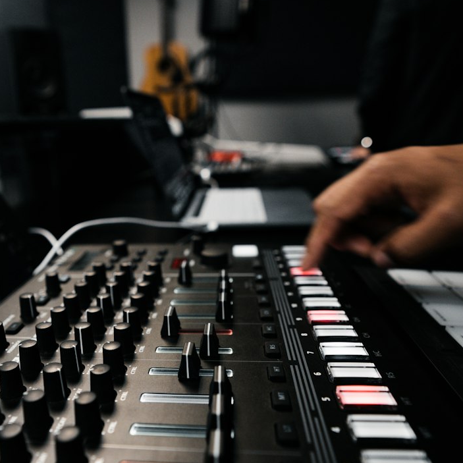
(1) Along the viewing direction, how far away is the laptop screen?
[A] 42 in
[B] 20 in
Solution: A
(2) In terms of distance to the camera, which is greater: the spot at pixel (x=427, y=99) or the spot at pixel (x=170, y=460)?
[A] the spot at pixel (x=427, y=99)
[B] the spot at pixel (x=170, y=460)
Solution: A
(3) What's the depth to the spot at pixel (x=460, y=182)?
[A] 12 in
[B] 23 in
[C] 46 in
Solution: B
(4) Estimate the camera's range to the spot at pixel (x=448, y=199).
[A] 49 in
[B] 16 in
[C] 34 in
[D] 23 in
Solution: D
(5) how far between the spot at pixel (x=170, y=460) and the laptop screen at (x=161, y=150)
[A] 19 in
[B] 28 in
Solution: B
